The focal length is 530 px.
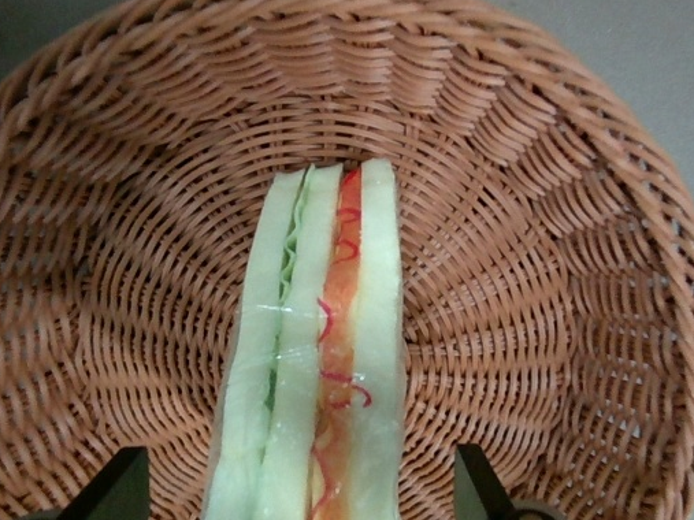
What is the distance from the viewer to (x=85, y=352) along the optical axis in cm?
23.5

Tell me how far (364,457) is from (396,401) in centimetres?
1.8

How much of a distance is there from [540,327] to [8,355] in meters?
0.215

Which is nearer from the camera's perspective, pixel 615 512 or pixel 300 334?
pixel 300 334

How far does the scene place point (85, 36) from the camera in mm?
165

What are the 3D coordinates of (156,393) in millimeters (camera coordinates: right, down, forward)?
(-83, 58, 240)

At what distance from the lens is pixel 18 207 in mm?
192

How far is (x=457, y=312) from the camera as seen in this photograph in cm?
22.6

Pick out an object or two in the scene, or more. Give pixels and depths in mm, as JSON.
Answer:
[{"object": "wedge", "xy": [305, 509], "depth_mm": 138}]

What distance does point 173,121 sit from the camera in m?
0.204

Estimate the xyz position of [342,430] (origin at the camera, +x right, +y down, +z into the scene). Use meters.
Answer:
(-0.001, 0.047, 0.147)

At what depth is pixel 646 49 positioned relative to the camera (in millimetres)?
208

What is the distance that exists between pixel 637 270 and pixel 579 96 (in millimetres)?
69

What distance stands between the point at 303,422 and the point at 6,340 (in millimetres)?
137

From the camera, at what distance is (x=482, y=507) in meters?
0.114

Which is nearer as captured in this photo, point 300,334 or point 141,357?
point 300,334

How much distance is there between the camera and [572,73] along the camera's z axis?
166 millimetres

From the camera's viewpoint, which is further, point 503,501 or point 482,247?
point 482,247
